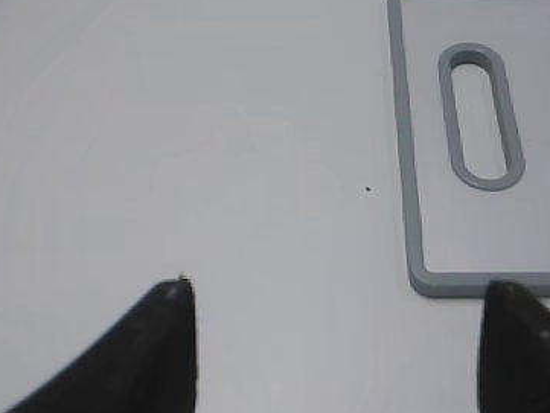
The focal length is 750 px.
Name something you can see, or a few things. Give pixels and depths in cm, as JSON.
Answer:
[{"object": "board", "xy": [406, 145], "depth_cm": 42.1}]

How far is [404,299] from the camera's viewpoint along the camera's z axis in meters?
0.374

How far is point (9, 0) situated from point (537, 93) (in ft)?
1.179

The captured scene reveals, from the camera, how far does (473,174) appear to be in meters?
0.405

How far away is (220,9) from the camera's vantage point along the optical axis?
0.502 metres

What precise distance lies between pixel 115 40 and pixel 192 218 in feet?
0.509

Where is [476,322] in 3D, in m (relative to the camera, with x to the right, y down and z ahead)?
(0.097, 0.056, 0.364)

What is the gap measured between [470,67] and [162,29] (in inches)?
8.01

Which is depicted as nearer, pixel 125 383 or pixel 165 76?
pixel 125 383

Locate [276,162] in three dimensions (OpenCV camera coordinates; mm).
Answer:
(1, -25, 428)

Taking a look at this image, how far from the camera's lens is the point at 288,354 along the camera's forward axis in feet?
1.194

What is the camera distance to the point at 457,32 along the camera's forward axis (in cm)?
46.6

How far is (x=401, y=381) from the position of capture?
35.1 cm

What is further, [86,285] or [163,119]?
[163,119]

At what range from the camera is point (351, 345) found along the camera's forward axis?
1.193 ft

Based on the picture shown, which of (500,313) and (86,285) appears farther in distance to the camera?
(86,285)

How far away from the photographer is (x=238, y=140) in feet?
1.438

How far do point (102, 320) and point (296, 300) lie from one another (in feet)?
0.313
